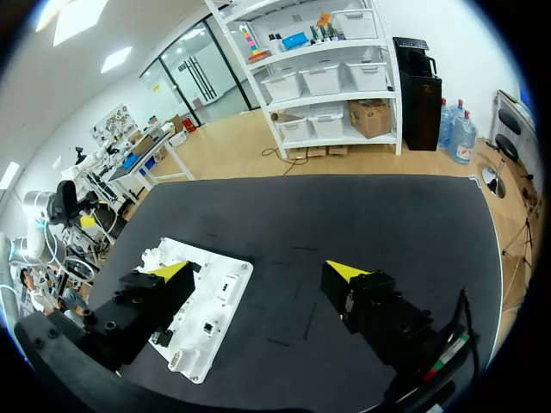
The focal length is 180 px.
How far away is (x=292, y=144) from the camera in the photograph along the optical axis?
1578mm

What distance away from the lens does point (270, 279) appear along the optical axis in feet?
0.904

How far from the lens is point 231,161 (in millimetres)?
2002

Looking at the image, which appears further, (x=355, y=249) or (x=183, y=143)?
(x=183, y=143)

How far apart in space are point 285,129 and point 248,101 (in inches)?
71.47

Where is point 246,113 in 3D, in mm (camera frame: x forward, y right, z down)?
(3006, -347, -1597)

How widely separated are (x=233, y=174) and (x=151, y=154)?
87.3 cm

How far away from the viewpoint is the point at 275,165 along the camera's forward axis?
1657mm

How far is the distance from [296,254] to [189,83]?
3.698 metres

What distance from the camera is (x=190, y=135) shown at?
3.429 meters

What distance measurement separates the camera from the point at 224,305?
260 mm

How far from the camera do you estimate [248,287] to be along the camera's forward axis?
27.9 centimetres

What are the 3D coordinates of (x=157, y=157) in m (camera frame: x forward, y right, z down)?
(2.934, -2.052, -0.826)

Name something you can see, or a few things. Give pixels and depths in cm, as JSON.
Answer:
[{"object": "board", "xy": [225, 279], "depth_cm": 27.5}]

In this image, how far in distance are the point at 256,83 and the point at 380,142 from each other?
1.083m

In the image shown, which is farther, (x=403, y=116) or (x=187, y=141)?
(x=187, y=141)

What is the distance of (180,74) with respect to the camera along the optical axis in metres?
2.564

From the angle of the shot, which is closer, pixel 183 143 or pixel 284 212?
pixel 284 212
